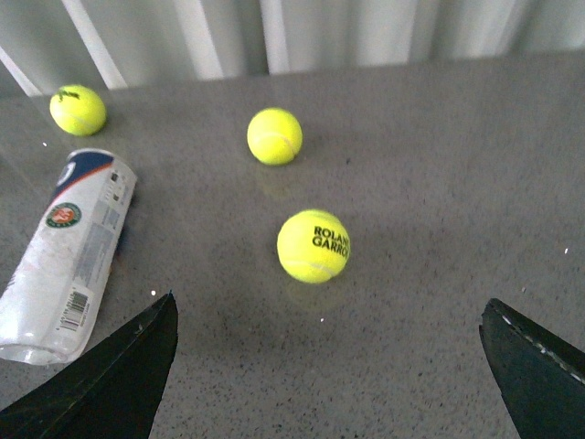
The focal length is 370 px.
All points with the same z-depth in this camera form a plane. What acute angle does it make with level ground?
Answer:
40°
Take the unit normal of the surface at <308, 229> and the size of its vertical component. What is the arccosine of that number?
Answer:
8°
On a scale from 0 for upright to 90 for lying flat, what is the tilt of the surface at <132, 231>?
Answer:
90°
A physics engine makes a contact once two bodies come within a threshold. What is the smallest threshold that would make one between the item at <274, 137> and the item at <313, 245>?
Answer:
120mm
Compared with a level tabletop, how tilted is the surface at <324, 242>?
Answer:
28°
